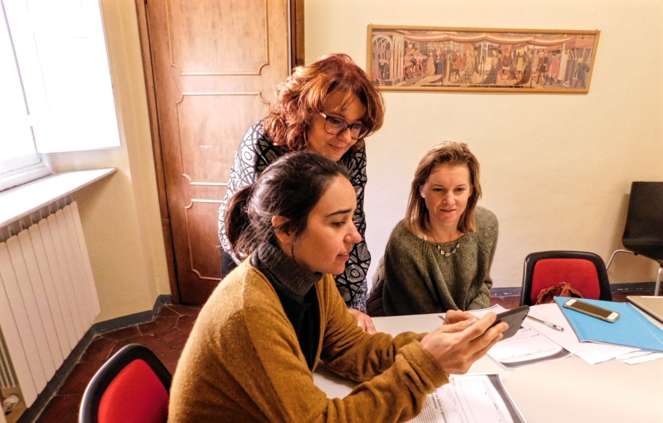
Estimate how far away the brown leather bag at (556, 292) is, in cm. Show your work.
Edges: (535, 303), (581, 295)
Actual span parallel to the image plane ≈ 19.8 cm
Span in the image = √((581 - 535)² + (303 - 295)²) = 47 px
Focal length ≈ 380 px
Depth = focal length × actual span / span in the image = 380 × 19.8 / 47 = 160.1 cm
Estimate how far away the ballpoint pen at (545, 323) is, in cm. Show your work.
Edges: (527, 316), (564, 330)
Actual span parallel to the image plane ≈ 13.2 cm
Span in the image = √((564 - 527)² + (330 - 316)²) = 40 px
Depth = focal length × actual span / span in the image = 380 × 13.2 / 40 = 125.4 cm
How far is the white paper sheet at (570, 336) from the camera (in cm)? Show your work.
Edges: (530, 307), (617, 356)
Actual span parallel to the image plane ≈ 31.5 cm
Span in the image = √((617 - 530)² + (356 - 307)²) = 100 px
Depth = focal length × actual span / span in the image = 380 × 31.5 / 100 = 119.7 cm
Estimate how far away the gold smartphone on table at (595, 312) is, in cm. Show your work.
Edges: (565, 301), (618, 319)
Actual span parallel to the image plane ≈ 19.5 cm
Span in the image = √((618 - 565)² + (319 - 301)²) = 56 px
Depth = focal length × actual span / span in the image = 380 × 19.5 / 56 = 132.3 cm
